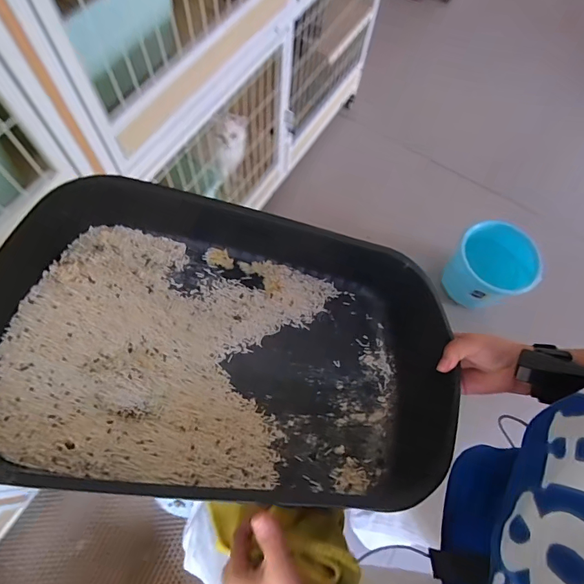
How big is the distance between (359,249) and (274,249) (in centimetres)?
11.2

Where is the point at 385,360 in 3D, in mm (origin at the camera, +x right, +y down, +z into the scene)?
(122, 89, 519)

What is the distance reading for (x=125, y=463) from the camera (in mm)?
373

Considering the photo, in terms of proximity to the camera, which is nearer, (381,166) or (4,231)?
(4,231)

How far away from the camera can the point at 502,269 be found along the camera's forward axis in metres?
1.233

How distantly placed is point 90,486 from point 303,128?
1293mm

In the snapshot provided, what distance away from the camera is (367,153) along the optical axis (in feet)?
5.635

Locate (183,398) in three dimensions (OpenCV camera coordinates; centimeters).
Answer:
(-11.5, 11.4, 42.2)

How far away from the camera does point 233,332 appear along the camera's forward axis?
487mm

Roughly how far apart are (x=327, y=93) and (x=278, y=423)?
1.292 meters

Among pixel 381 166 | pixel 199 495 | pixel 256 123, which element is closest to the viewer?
pixel 199 495

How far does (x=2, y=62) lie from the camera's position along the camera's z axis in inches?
16.68

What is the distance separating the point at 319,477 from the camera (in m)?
0.426

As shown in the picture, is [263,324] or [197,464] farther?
[263,324]

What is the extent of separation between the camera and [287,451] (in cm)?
43.4

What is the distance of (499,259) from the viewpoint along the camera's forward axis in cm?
124.2

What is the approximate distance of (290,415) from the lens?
45.4cm

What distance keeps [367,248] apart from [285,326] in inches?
5.63

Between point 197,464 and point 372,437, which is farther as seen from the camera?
point 372,437

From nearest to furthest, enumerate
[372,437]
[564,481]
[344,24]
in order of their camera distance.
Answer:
1. [564,481]
2. [372,437]
3. [344,24]

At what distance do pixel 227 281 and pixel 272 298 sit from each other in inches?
2.42

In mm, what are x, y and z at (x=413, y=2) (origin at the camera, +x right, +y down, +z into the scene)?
(638, -1517, 2078)

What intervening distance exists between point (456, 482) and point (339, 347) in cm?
23.0
